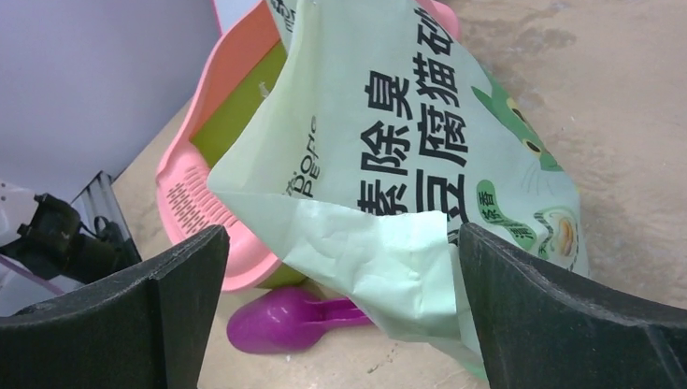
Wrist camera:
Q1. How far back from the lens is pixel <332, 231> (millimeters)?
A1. ~122 mm

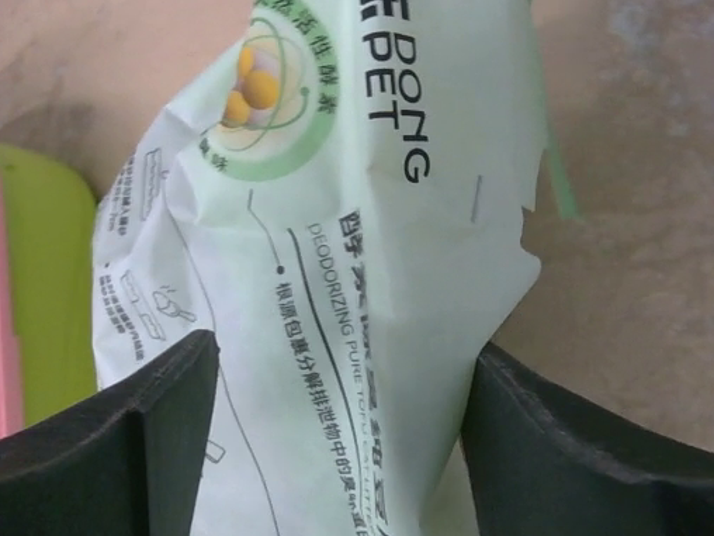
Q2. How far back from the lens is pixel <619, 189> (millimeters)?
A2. ~221 mm

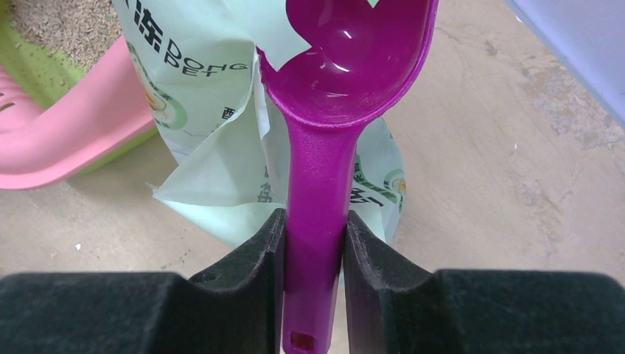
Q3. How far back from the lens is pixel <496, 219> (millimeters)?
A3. ~386 mm

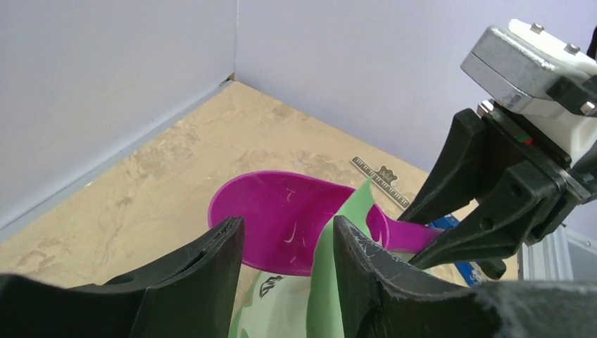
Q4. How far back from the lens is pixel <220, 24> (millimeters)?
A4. ~650 mm

